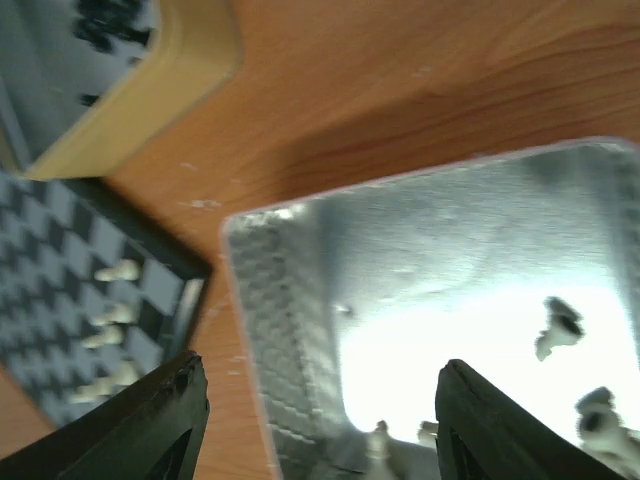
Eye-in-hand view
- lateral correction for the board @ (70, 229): Left.
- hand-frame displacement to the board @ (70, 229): Left 211 mm, down 70 mm and forward 216 mm.
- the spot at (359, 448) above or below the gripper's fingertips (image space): Below.
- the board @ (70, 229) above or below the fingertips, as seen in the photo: Above.
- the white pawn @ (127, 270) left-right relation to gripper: Left.
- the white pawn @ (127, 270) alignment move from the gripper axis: Left 144 mm and down 79 mm.
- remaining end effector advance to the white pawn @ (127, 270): 169 mm.
